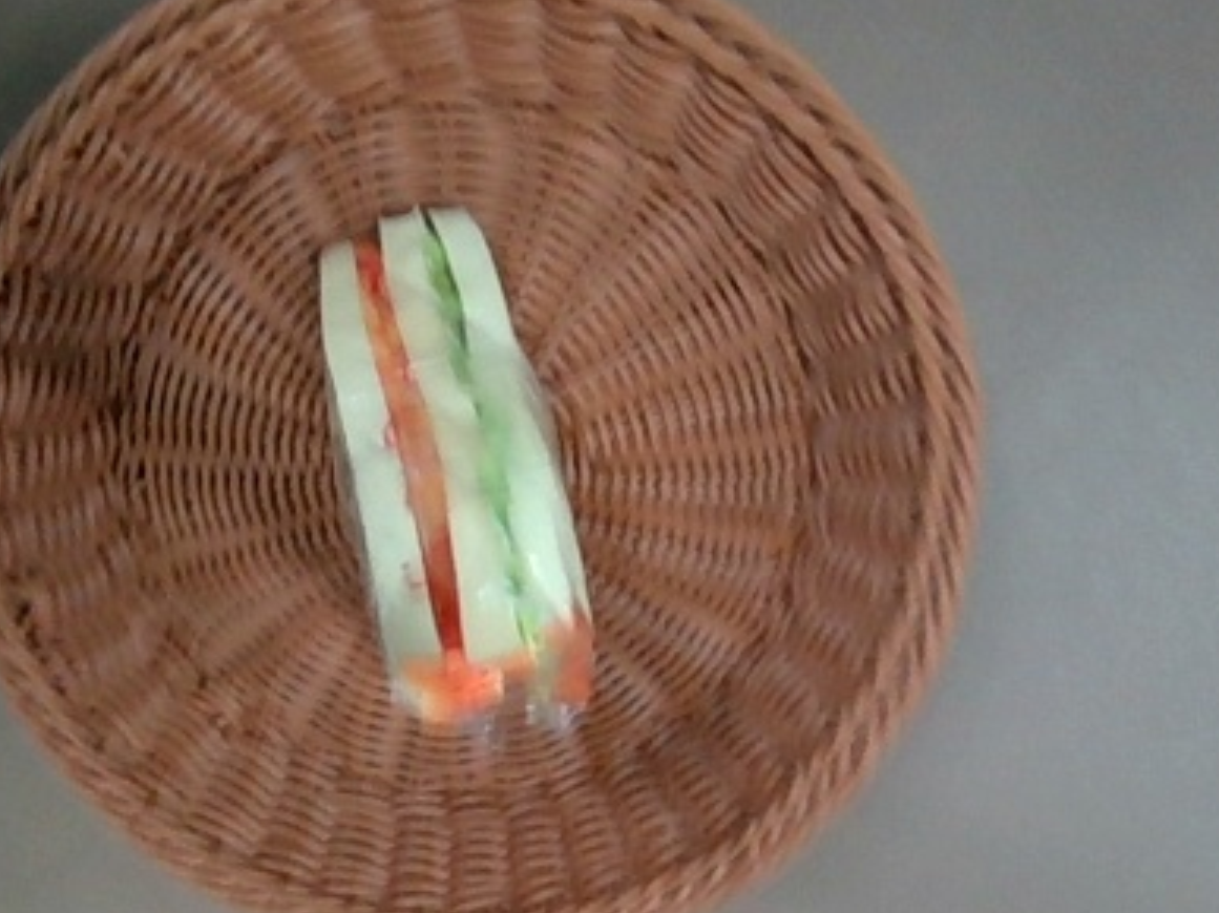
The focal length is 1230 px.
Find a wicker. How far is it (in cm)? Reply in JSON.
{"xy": [137, 706], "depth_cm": 38.3}
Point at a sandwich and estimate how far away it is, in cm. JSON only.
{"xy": [455, 499], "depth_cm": 29.0}
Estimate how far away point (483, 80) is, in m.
0.342
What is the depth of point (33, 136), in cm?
32.4
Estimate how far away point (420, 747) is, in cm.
40.2
